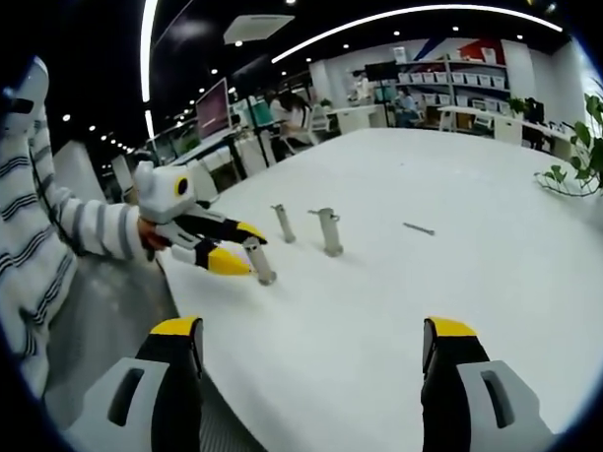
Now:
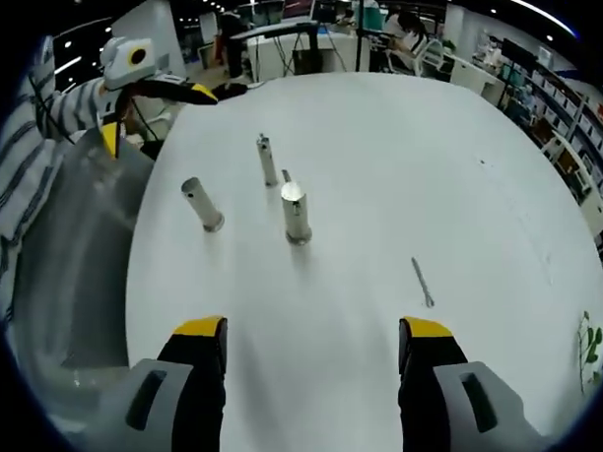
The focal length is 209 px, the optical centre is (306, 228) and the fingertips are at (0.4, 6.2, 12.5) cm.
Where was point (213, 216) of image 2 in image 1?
[267, 273]
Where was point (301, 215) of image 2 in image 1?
[336, 220]
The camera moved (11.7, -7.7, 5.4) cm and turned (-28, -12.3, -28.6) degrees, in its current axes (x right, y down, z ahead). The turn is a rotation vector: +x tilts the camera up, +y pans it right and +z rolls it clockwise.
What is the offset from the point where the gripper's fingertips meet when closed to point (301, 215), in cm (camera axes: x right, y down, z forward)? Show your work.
Same point in image 1: (336, 220)
Lens distortion: small
Corrected for the turn = (336, 220) rotated by (28, 12.3, 28.6) degrees = (419, 140)
Shift in x = 419 − 301 = 118 px
Pixels from centre = 419 − 306 = 113 px
Depth = (focal length × move right − pixels from centre × move ahead) ÷ shift = (209 × 11.7 − 113 × 5.4) ÷ 118 = (2445.3 − 610.2) ÷ 118 = 1835.1 ÷ 118 = 15.6 cm
Right of the camera = (x − centre x) × depth ÷ focal length = (301 − 306) × 15.6 ÷ 209 = -0.4 cm
Down from the camera = (y − centre y) × depth ÷ focal length = (215 − 228) × 15.6 ÷ 209 = -1.0 cm
From the fingertips = (right, down, depth) − fingertips = (-0.4, -1.0, 15.6) − (0.4, 6.2, 12.5) = (-0.8, -7.2, 3.1) cm
Is that point where the fingertips would close? no
